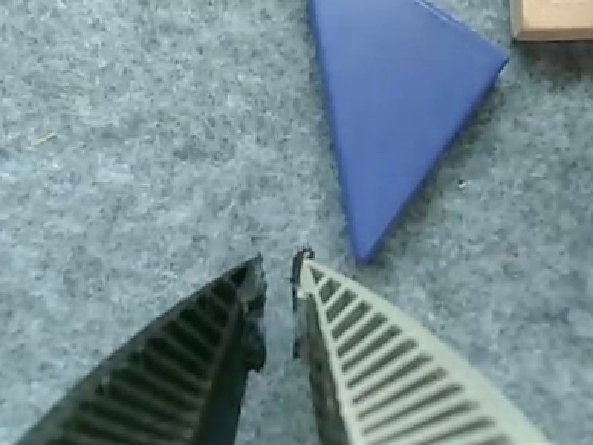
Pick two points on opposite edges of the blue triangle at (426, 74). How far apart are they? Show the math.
Real span ≈ 3.3 cm
Endpoints: (324, 93), (504, 60)
Span in pixels = √((504 − 324)² + (93 − 60)²) = 183 px
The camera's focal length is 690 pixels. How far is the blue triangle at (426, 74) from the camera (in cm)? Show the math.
Depth = focal length × real span ÷ span in pixels = 690 × 3.3 ÷ 183 = 12.4 cm
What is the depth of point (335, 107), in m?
0.13
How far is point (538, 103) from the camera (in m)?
0.13
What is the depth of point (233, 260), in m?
0.13
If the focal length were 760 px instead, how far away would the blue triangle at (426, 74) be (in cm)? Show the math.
Depth = focal length × real span ÷ span in pixels = 760 × 3.3 ÷ 183 = 13.7 cm
